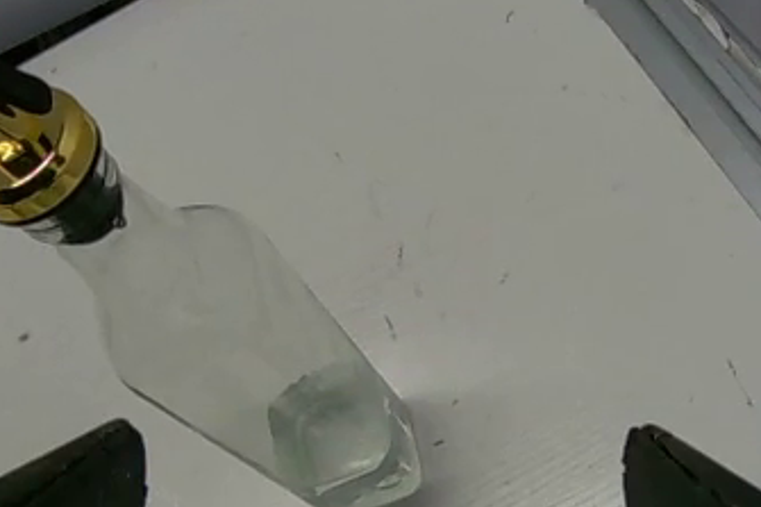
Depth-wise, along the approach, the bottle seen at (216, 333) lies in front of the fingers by 93 mm.
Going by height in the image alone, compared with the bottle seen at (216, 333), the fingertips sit lower.
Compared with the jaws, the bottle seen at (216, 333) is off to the left.
